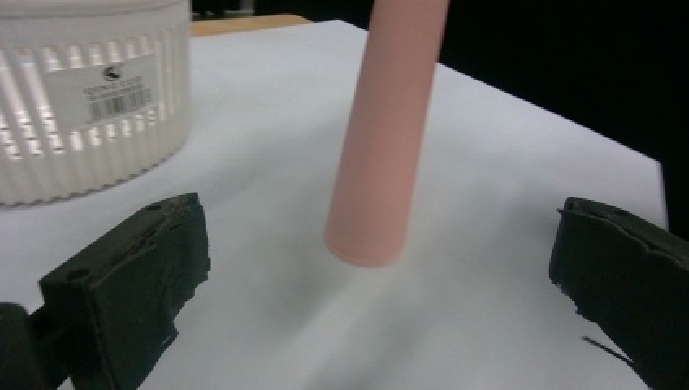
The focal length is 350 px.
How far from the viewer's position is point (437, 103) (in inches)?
16.05

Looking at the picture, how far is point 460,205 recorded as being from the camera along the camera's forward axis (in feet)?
0.869

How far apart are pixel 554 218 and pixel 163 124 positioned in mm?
293

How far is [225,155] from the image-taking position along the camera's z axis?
24.6 cm

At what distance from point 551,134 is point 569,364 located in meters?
0.316

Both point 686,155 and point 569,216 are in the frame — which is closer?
point 569,216

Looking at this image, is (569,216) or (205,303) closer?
(569,216)

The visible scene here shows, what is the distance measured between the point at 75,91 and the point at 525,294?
25.8 centimetres

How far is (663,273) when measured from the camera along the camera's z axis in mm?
63

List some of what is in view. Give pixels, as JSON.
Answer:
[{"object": "handle", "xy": [382, 138]}]

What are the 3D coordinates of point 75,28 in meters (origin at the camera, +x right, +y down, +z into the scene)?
(-0.108, -0.067, 0.140)

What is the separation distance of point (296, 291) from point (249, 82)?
236 mm

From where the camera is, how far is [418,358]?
0.539 feet

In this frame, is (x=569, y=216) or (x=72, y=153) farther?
(x=72, y=153)

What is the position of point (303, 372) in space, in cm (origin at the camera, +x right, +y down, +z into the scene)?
(-1.7, 7.5, 14.7)

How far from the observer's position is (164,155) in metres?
0.224

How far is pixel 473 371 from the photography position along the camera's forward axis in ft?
0.543

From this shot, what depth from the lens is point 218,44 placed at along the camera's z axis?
39.1 cm
